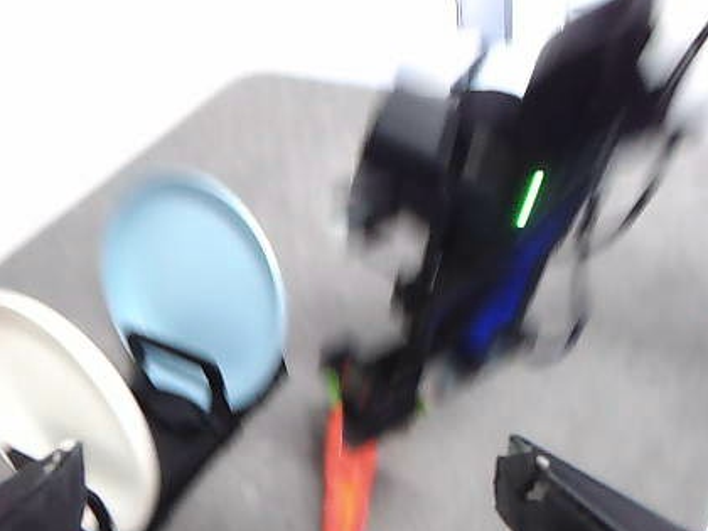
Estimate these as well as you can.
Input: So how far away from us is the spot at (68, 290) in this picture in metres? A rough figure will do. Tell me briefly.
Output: Close to 0.82 m.
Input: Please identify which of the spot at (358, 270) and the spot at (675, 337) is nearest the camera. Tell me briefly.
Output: Looks like the spot at (675, 337).
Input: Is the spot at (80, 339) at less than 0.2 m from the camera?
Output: no
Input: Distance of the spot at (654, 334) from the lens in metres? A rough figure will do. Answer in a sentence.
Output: Its depth is about 0.67 m.
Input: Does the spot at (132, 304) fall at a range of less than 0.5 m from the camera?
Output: no
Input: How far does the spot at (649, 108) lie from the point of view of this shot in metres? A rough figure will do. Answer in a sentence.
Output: It's about 0.38 m away.
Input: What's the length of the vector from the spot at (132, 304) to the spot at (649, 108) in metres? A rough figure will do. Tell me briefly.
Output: Roughly 0.45 m in a straight line.
